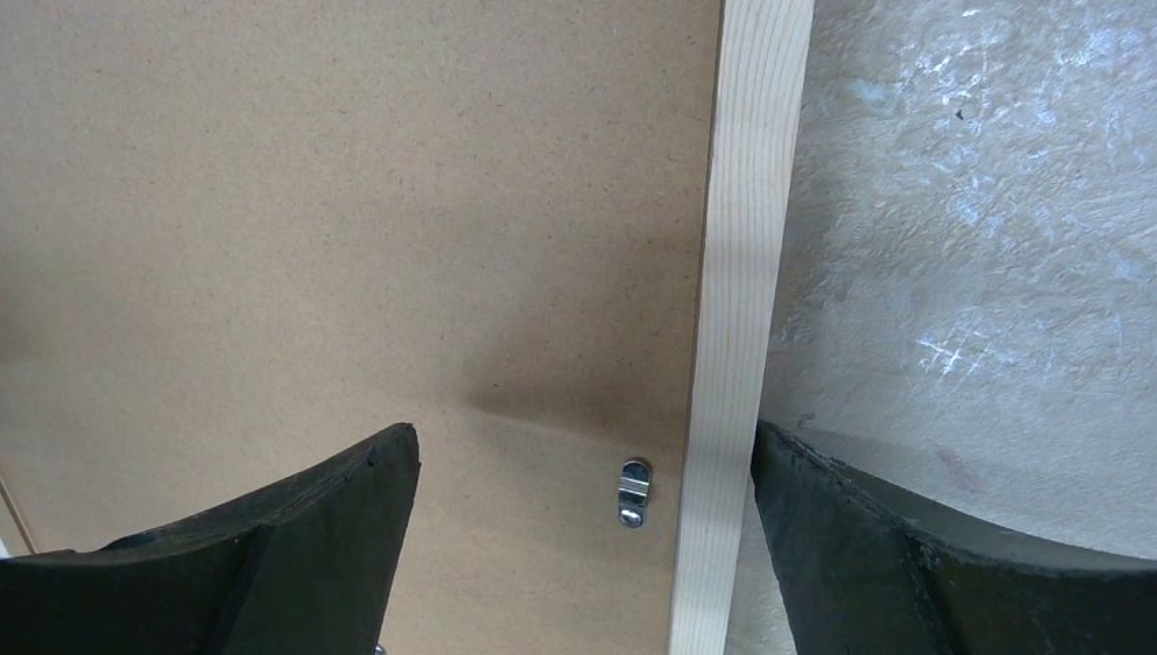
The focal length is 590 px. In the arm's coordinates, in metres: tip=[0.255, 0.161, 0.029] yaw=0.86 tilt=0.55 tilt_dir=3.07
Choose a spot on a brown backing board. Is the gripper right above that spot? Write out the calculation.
Brown backing board: pixel (351, 201)
Going straight down, the gripper lands at: (596, 419)
Error right in the image ≈ -0.068 m
Error up in the image ≈ 0.055 m
Image right, in the arm's axes = (cos(yaw), sin(yaw)) = (cos(0.86), sin(0.86)) = (0.652, 0.758)
Image up, in the arm's axes = (-sin(yaw), cos(yaw)) = (-0.758, 0.652)
Move = error right × image right + error up × image up = -0.068 × (0.652, 0.758) + 0.055 × (-0.758, 0.652) = (-0.086, -0.016) m
Goal = tip + move = (0.255, 0.161) + (-0.086, -0.016) = (0.169, 0.145) m
Length of the move = √((-0.086)² + (-0.016)²) = 0.087 m
Lined up (within 0.02 m)? 0.087 ≥ 0.02, so no
